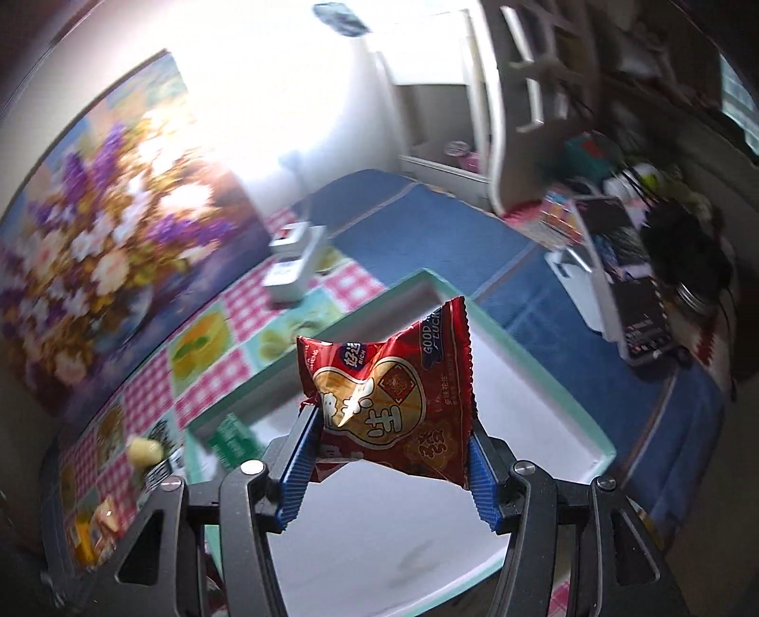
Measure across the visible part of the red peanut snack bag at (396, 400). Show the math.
Actual span ≈ 5.4 cm
Edge pixels: (322, 409), (472, 391)
Span in the image = √((472 - 322)² + (409 - 391)²) = 151 px
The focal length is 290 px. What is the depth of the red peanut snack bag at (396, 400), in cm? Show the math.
Depth = focal length · actual span / span in the image = 290 · 5.4 / 151 = 10.4 cm
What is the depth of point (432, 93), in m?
0.469
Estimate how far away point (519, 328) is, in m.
0.241
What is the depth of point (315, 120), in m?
0.417
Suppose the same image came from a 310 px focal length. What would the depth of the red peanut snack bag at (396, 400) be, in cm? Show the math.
Depth = focal length · actual span / span in the image = 310 · 5.4 / 151 = 11.1 cm
